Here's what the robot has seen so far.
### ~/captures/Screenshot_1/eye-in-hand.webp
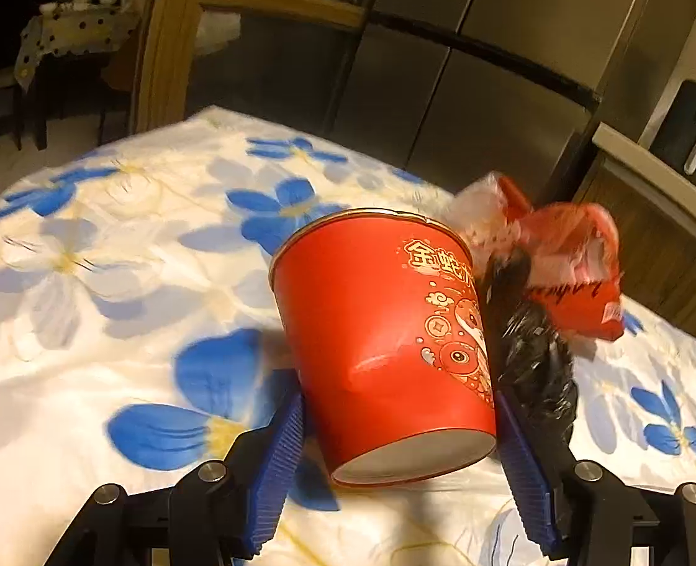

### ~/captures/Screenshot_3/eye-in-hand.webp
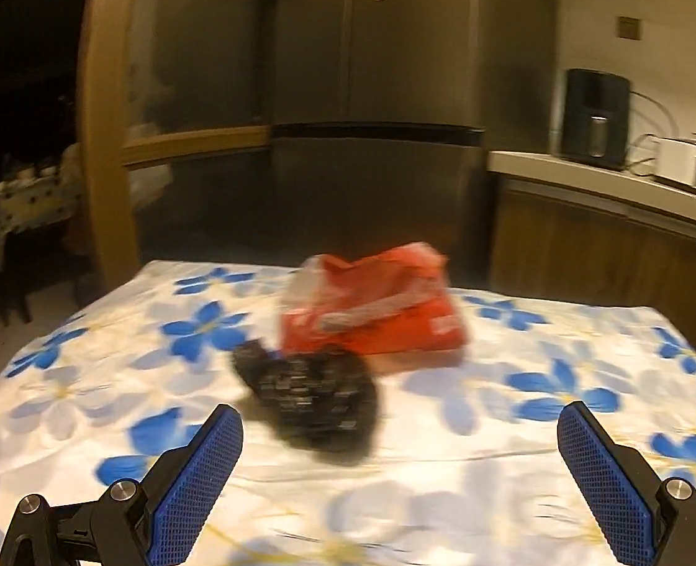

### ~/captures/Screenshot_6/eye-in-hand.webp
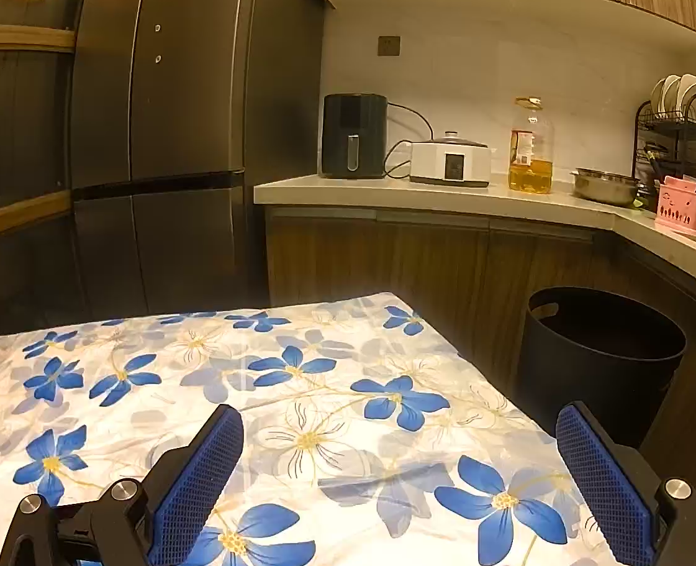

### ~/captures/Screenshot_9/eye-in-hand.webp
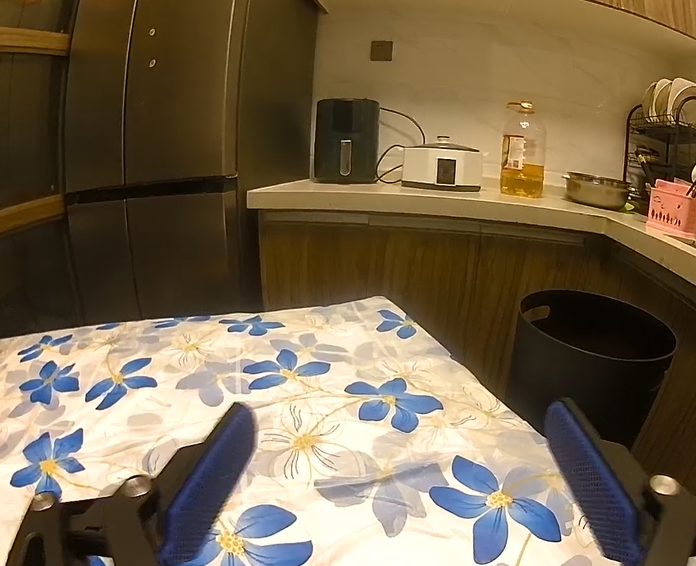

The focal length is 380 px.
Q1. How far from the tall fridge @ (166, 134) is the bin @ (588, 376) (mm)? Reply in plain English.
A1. The 3D distance between the bin @ (588, 376) and the tall fridge @ (166, 134) comes to 1057mm.

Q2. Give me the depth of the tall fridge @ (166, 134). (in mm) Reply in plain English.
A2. The camera is separated from the tall fridge @ (166, 134) by 898mm.

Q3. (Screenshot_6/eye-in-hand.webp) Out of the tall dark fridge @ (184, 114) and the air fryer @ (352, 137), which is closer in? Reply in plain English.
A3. Checking the tall dark fridge @ (184, 114) against the air fryer @ (352, 137), the one with less depth is the tall dark fridge.

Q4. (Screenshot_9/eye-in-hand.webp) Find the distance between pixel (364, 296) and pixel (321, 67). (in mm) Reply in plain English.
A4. The 3D distance between pixel (364, 296) and pixel (321, 67) comes to 995mm.

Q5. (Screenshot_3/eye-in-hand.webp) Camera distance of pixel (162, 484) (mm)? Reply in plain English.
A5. The distance from the camera to pixel (162, 484) comes out to 71mm.

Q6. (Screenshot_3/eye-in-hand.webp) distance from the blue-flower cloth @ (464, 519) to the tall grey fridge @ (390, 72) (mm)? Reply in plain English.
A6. A straight line from the blue-flower cloth @ (464, 519) to the tall grey fridge @ (390, 72) would be 907mm long.

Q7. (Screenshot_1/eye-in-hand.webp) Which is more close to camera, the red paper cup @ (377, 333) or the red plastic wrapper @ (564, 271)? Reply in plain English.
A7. Comparing the red paper cup @ (377, 333) and the red plastic wrapper @ (564, 271), the smaller distance from the camera belongs to the red paper cup.

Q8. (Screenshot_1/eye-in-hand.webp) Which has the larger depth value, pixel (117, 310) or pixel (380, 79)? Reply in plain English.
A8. Checking pixel (117, 310) against pixel (380, 79), the farther from the camera turns out to be pixel (380, 79).

